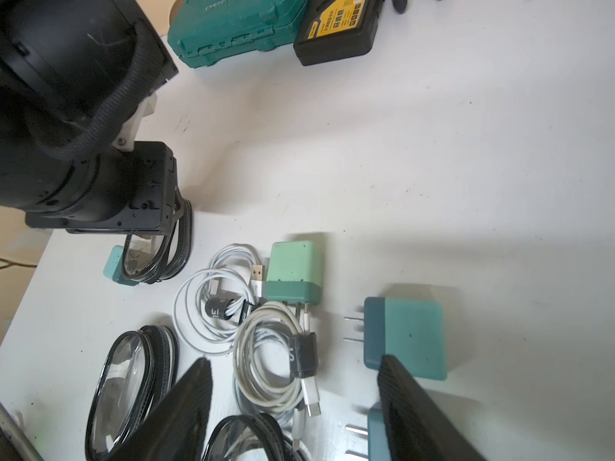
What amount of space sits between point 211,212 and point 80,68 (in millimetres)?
198

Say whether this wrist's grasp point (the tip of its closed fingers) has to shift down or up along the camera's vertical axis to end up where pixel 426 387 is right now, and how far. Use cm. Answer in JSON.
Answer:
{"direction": "down", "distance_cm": 4.3}

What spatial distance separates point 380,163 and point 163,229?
197 millimetres

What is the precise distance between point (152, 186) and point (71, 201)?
2.22 inches

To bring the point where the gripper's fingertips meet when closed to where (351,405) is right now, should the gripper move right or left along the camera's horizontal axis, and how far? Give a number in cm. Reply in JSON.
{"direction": "right", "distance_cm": 3.6}

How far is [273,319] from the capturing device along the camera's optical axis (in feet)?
0.722

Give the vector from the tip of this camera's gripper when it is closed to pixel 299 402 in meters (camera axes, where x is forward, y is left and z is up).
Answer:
(0.086, 0.000, -0.062)

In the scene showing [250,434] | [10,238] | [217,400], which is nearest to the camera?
[250,434]

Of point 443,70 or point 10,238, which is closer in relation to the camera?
point 443,70

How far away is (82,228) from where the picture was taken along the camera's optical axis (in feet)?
0.625

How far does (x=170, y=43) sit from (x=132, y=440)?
0.499 m

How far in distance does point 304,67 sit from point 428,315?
0.295 metres

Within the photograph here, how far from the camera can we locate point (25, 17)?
0.100 metres

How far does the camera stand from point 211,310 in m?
0.240

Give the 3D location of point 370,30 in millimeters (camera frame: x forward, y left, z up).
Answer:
(271, -64, 194)

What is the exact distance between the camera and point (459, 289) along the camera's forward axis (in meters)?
0.180

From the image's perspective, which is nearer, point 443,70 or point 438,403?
point 438,403

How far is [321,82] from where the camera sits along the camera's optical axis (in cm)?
29.7

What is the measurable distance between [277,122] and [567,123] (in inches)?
9.81

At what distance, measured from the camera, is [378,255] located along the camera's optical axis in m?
0.209

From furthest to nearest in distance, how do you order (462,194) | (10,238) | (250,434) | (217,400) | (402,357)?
(10,238) > (217,400) > (462,194) > (250,434) > (402,357)

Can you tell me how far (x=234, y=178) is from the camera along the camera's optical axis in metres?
0.306

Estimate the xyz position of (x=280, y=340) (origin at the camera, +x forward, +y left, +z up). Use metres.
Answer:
(0.208, 0.022, -0.082)

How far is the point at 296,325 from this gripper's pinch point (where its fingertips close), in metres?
0.099

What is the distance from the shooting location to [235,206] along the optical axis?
29.0cm

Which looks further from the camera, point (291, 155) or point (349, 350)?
point (291, 155)

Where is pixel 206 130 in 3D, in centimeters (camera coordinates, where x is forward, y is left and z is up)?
(36.5, 14.7, 13.7)
